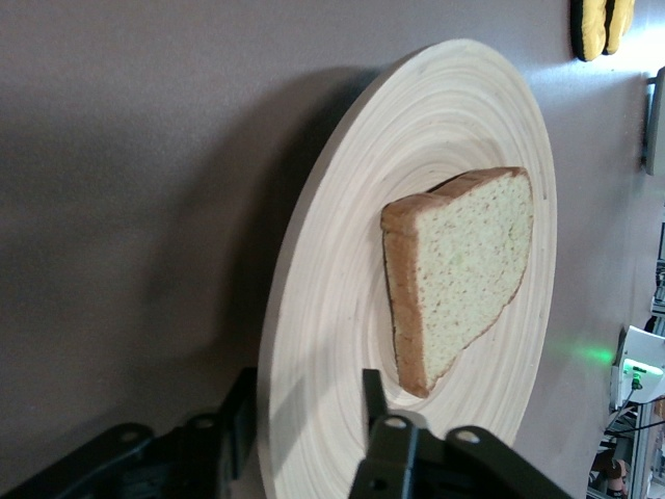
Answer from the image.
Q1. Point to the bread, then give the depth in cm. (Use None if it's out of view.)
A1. (462, 261), 24.1 cm

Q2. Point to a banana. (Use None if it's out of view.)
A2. None

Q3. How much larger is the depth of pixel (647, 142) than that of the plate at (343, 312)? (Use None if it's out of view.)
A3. around 74.5 cm

